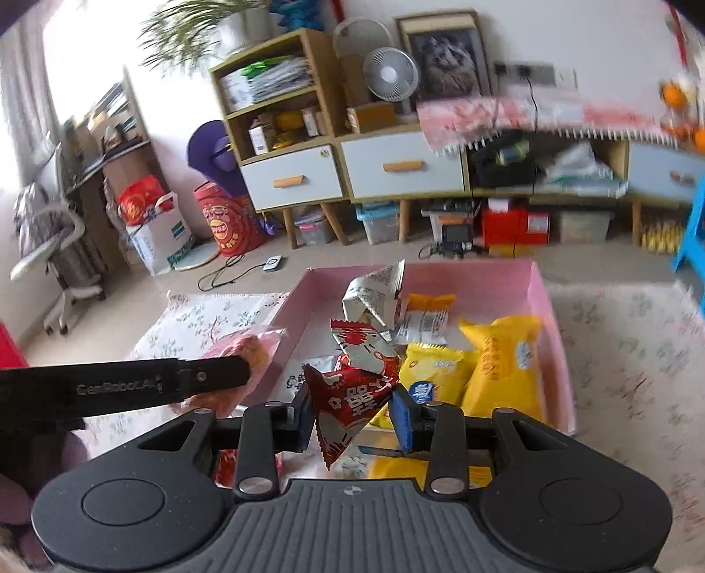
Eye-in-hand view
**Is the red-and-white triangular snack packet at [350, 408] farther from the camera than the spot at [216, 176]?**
No

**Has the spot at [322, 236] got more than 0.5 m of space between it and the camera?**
Yes

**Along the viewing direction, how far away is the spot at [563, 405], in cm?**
17.7 cm

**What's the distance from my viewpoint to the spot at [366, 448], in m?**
0.207 m

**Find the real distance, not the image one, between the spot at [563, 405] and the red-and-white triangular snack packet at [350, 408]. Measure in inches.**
5.9 in

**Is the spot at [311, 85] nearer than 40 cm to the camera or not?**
No

